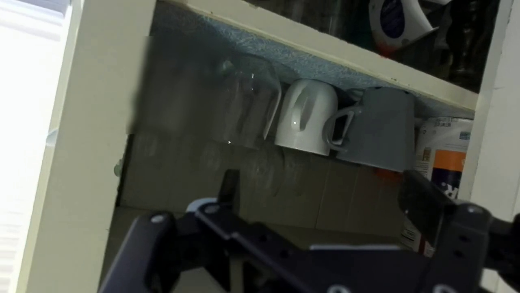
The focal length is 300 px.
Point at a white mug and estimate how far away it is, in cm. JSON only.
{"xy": [307, 116], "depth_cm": 40.3}
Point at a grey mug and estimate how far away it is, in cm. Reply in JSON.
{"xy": [380, 128], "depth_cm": 37.5}
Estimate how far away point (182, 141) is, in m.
0.563
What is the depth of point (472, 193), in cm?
36.8
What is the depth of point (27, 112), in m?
0.478
